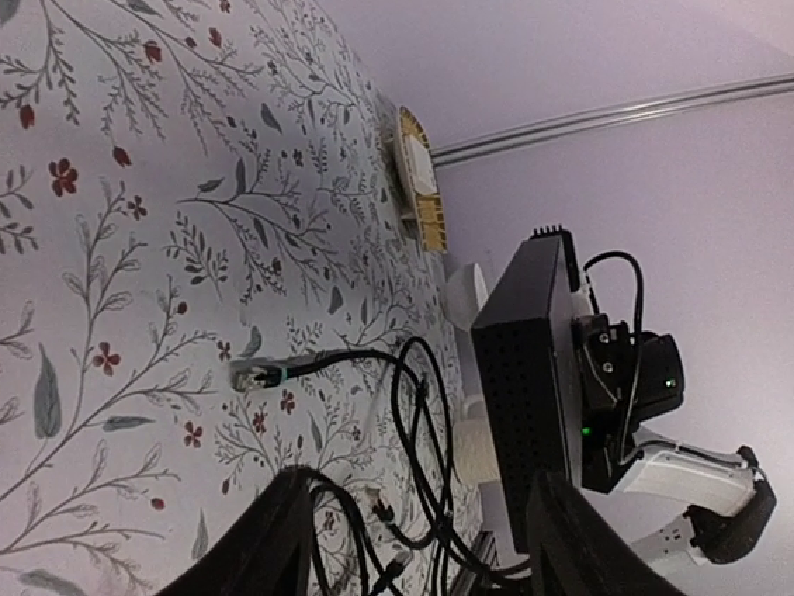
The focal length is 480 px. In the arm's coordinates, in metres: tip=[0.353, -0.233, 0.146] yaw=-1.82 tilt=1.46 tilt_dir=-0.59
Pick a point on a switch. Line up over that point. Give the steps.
Switch: pixel (524, 387)
Spot straight below the gripper: (53, 479)
Gap right in the picture ≈ 0.043 m
Gap up in the picture ≈ 0.044 m
Picture right, in the arm's axes = (cos(yaw), sin(yaw)) = (cos(-1.82), sin(-1.82)) = (-0.247, -0.969)
Picture up, in the arm's axes = (-sin(yaw), cos(yaw)) = (0.969, -0.247)
Move = gap right × picture right + gap up × picture up = 0.043 × (-0.247, -0.969) + 0.044 × (0.969, -0.247) = (0.032, -0.053) m
New position = tip + move = (0.353, -0.233) + (0.032, -0.053) = (0.385, -0.286) m
Length of the move = √(0.032² + (-0.053)²) = 0.062 m
Lined up already (within 0.02 m)? 0.062 ≥ 0.02, so no
